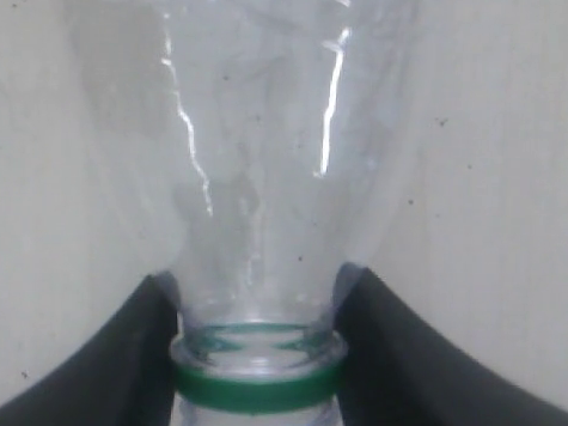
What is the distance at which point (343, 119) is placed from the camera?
0.15 m

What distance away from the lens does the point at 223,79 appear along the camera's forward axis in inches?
5.69

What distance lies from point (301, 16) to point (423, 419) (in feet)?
0.33

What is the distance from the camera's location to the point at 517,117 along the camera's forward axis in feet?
0.47

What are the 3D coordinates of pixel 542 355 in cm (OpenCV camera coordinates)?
(6.3, 3.5, 14.9)

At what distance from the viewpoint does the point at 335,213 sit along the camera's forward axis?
0.15 meters

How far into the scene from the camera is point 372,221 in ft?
0.49

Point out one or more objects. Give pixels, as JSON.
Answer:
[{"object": "green cap ring", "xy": [252, 381]}]

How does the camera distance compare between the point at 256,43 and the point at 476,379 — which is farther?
the point at 256,43

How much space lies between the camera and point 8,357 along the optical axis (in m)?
0.16

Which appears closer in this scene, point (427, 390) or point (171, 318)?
point (427, 390)

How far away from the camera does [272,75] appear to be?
0.14 metres

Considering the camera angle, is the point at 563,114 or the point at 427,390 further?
the point at 563,114

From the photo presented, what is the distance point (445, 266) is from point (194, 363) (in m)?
0.07

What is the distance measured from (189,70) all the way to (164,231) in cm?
4.2

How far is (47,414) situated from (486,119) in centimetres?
11.5

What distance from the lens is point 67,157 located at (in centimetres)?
15.5

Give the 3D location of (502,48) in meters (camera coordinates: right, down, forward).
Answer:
(0.051, -0.038, 0.142)
